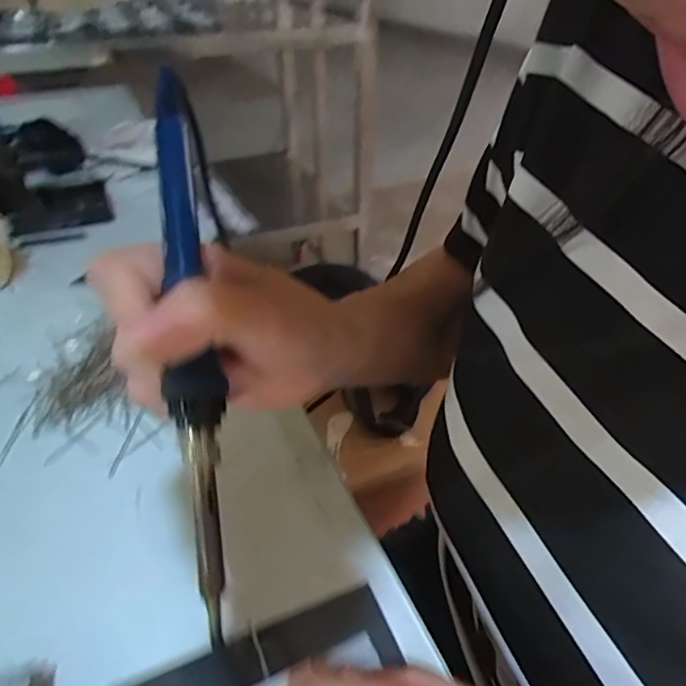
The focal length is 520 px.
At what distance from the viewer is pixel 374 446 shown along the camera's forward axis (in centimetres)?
58.6

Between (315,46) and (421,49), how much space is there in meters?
0.27

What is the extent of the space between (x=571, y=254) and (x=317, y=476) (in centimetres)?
16.1

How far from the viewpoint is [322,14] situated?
131.3 cm

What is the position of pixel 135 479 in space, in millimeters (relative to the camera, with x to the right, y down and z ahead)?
(-106, 70, 266)

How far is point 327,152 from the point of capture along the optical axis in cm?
146.3

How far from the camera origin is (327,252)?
4.875ft

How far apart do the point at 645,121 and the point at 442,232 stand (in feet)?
5.56

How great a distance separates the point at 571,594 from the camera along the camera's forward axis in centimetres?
18.6

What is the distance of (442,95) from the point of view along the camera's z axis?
1.42 meters

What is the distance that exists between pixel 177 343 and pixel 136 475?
0.13m

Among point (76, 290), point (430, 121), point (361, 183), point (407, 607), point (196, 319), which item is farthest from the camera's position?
point (430, 121)

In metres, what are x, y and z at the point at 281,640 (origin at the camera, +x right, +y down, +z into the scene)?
(-0.024, 0.118, 0.207)

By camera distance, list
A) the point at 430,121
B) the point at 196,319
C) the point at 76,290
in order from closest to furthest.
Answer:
the point at 196,319 < the point at 76,290 < the point at 430,121

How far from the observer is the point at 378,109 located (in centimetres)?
127.7

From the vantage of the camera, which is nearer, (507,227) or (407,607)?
(407,607)

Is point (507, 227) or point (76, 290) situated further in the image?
point (76, 290)

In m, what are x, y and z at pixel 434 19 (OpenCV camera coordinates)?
(0.238, -0.838, 1.346)

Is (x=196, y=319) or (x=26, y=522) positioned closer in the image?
(x=196, y=319)

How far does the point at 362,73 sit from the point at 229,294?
1.16m

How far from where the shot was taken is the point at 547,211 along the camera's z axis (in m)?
0.23

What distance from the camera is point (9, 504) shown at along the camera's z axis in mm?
274

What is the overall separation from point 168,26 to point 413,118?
2.188 feet
